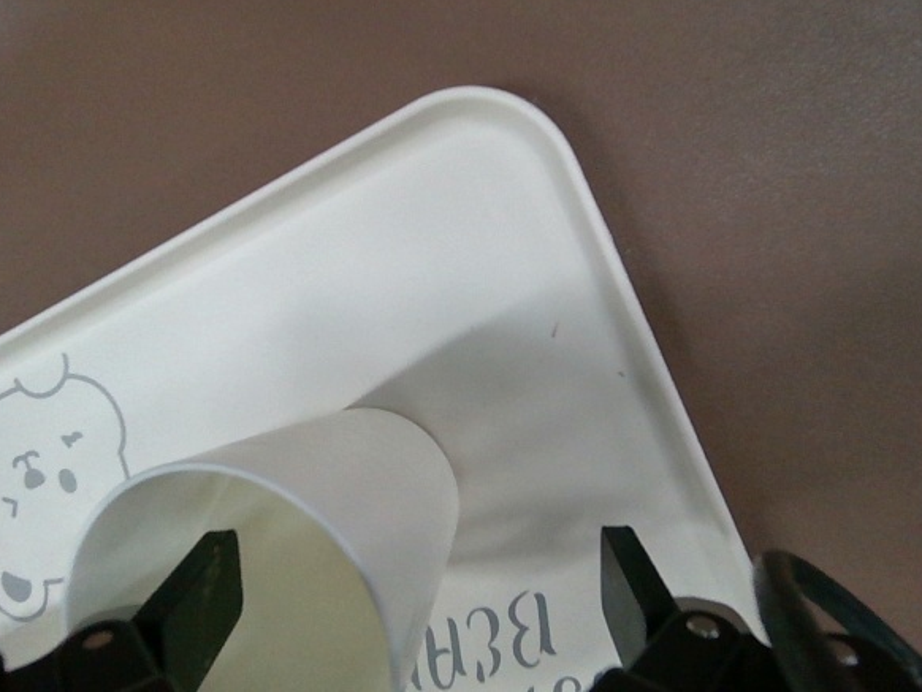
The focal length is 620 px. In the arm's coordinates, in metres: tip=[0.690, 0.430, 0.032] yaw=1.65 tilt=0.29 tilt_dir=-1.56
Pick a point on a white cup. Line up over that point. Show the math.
White cup: at (341, 509)
Going straight down, the gripper lands at: (437, 514)
Gap right in the image ≈ -0.002 m
Gap up in the image ≈ 0.024 m
Image right, in the arm's axes = (cos(yaw), sin(yaw)) = (cos(1.65), sin(1.65)) = (-0.079, 0.997)
Image up, in the arm's axes = (-sin(yaw), cos(yaw)) = (-0.997, -0.079)
Move = gap right × image right + gap up × image up = -0.002 × (-0.079, 0.997) + 0.024 × (-0.997, -0.079) = (-0.024, -0.004) m
New position = tip + move = (0.690, 0.430) + (-0.024, -0.004) = (0.666, 0.426) m
Distance to move = √((-0.024)² + (-0.004)²) = 0.024 m
Lined up already (within 0.02 m)? 0.024 ≥ 0.02, so no
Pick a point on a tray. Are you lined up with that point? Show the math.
Tray: at (430, 273)
Going straight down, the gripper lands at: (437, 514)
Gap right in the image ≈ -0.007 m
Gap up in the image ≈ 0.070 m
Image right, in the arm's axes = (cos(yaw), sin(yaw)) = (cos(1.65), sin(1.65)) = (-0.079, 0.997)
Image up, in the arm's axes = (-sin(yaw), cos(yaw)) = (-0.997, -0.079)
Move = gap right × image right + gap up × image up = -0.007 × (-0.079, 0.997) + 0.070 × (-0.997, -0.079) = (-0.069, -0.013) m
New position = tip + move = (0.690, 0.430) + (-0.069, -0.013) = (0.621, 0.417) m
Distance to move = √((-0.069)² + (-0.013)²) = 0.070 m
Lined up (within 0.02 m)? 0.070 ≥ 0.02, so no
